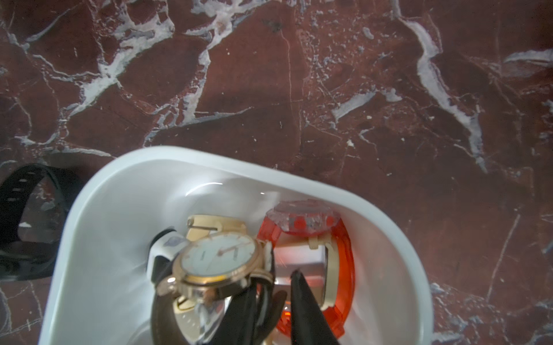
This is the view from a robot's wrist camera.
Find the real distance, not the image one, between the orange watch @ [311, 239] and the box @ [90, 209].
A: 116 millimeters
B: 62 millimeters
C: 34 millimeters
A
Which is at a greater distance from the camera, the surface at [244, 99] or the gold watch @ [218, 260]?
A: the gold watch @ [218, 260]
B: the surface at [244, 99]
B
How far would I have to move to get from the gold watch @ [218, 260] to the surface at [110, 202] in a straight line?
A: 124 millimeters
B: 67 millimeters
B
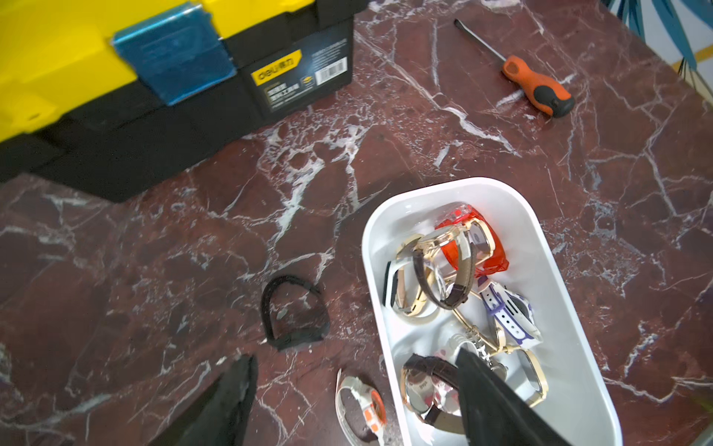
Find the real distance, not the image one, between the black watch @ [295, 312] and the white-and-orange watch @ [364, 405].
A: 66 millimeters
B: 107 millimeters
C: 173 millimeters
D: 41 millimeters
B
Which is at a greater distance from the camera, the white-and-orange watch @ [364, 405] or the black watch @ [295, 312]?
A: the white-and-orange watch
B: the black watch
B
How far would I have to move to get from the surface at [438, 406] to the surface at [82, 294] in a straight line?
A: 388 millimeters
B: 724 millimeters
C: 209 millimeters
A
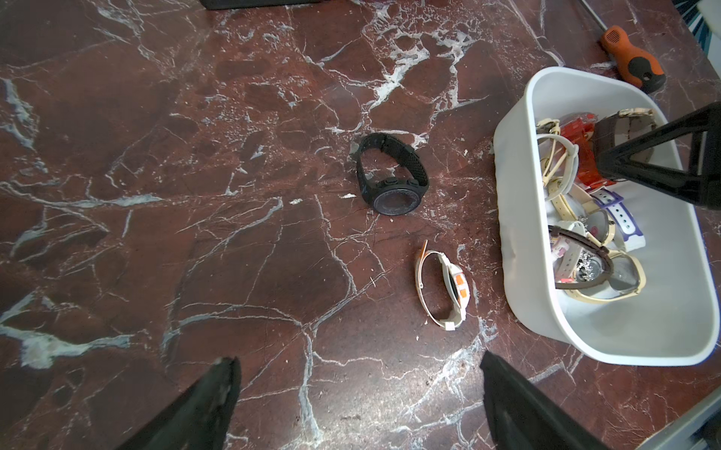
Find the real distance, not the image one, between the surface at [263, 259] and the orange screwdriver @ [632, 58].
A: 278 millimeters
B: 523 millimeters
B
Which is at a greater distance from the camera, the white storage box @ [515, 241] or the orange screwdriver @ [632, 58]?
A: the orange screwdriver
B: the white storage box
A
How far would I have to move to get from the white storage box @ [515, 241] to the white-and-orange watch @ [444, 288] in a straight line?
A: 77 millimeters
B: 137 millimeters
C: 245 millimeters
D: 43 millimeters
A
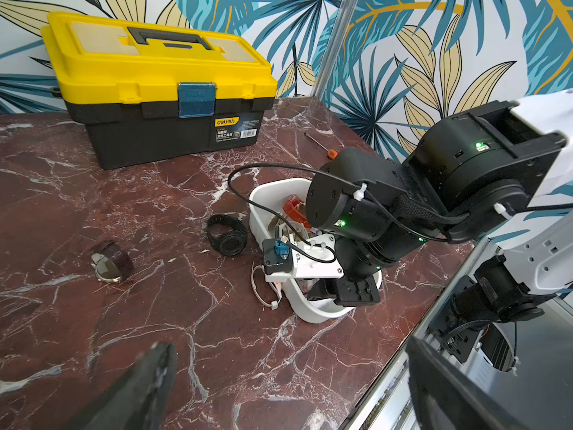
Find the real distance, not the image one, between the black watch @ [227, 238] and the surface at [401, 235].
A: 256 millimeters
B: 561 millimeters
A
Which is at a greater distance from the camera, the black watch @ [227, 238] or the brown-strapped watch @ [111, 261]?
A: the black watch
B: the brown-strapped watch
A
How far would I have to move to get from the surface at [18, 257] to the brown-strapped watch @ [111, 261] in a straight line?
A: 141 millimeters
B: 221 millimeters
A
